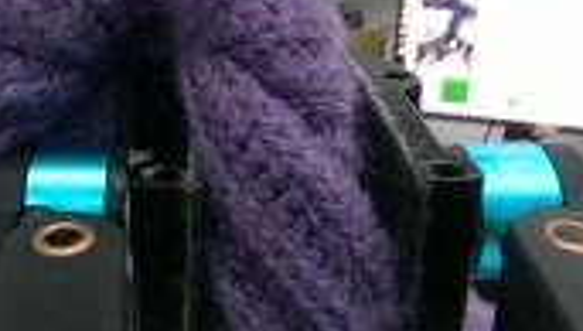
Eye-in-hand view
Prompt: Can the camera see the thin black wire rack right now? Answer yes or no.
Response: No.

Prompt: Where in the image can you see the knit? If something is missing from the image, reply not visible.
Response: <274, 145>

